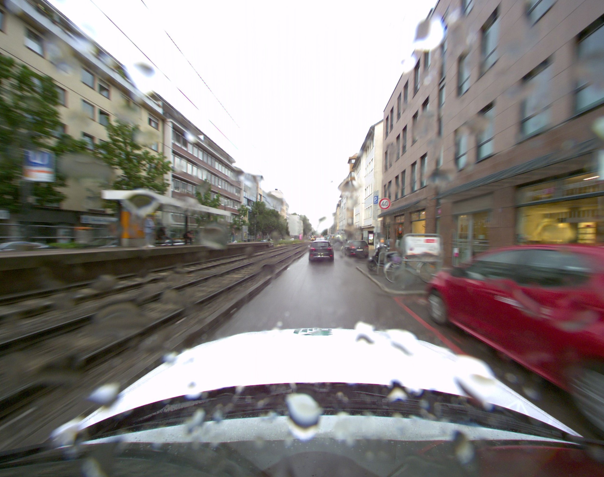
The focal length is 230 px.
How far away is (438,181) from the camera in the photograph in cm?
1261

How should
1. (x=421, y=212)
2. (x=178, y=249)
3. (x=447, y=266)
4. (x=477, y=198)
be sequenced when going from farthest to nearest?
(x=421, y=212), (x=178, y=249), (x=477, y=198), (x=447, y=266)

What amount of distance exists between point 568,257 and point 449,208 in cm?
1025

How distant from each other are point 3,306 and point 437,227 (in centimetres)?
1623

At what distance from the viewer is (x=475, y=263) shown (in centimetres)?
335

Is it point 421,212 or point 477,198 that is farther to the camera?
point 421,212

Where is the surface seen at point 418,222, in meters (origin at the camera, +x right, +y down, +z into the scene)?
(8.45, -1.12, 16.68)

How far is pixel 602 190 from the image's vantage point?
16.4 ft

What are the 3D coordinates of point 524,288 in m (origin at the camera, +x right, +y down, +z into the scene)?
(2.37, 0.53, 2.40)

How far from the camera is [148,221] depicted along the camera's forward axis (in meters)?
12.8

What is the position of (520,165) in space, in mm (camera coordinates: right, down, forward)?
(6586, -2168, 6829)

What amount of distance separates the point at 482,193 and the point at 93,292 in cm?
1375

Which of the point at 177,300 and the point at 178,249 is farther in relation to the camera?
the point at 178,249

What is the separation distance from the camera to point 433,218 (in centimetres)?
1276

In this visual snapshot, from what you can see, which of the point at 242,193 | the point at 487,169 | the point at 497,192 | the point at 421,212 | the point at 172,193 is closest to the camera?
the point at 497,192

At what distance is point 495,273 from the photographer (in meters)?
2.99

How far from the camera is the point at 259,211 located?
60744mm

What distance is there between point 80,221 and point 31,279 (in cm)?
1712

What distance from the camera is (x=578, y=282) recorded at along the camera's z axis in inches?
77.5

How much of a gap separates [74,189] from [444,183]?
27.5 meters

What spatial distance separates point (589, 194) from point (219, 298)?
9.40m

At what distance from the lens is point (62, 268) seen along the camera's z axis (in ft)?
27.1

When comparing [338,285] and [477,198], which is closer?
[338,285]
